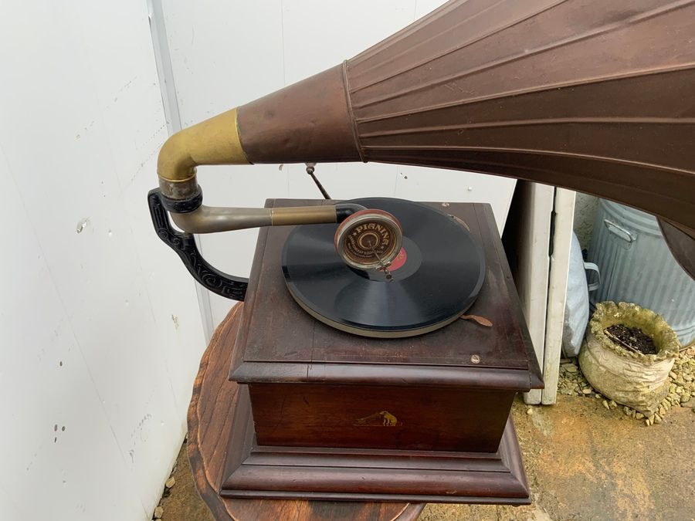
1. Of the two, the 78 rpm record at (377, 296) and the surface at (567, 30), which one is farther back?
The 78 rpm record at (377, 296).
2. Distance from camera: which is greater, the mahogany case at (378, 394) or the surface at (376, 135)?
The mahogany case at (378, 394).
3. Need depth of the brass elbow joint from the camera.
Roughly 37.0 in.
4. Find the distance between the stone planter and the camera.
Roughly 69.6 in.
